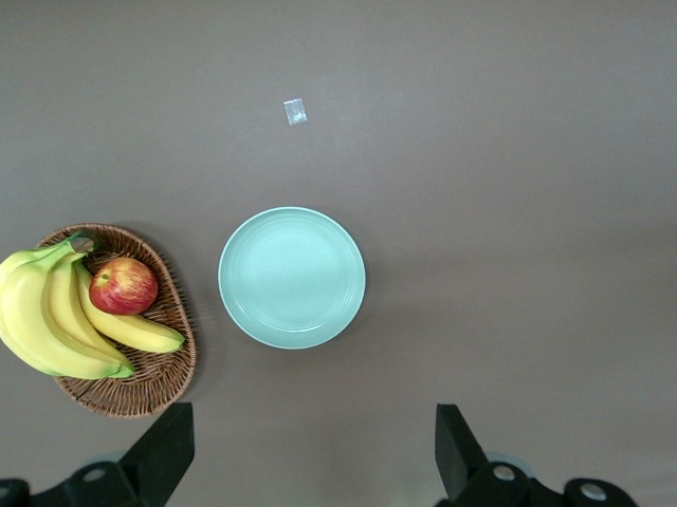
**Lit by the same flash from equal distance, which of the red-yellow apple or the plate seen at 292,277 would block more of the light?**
The plate.

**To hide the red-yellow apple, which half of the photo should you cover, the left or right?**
Left.

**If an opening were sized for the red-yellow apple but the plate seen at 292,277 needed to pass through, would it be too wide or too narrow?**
Too narrow.

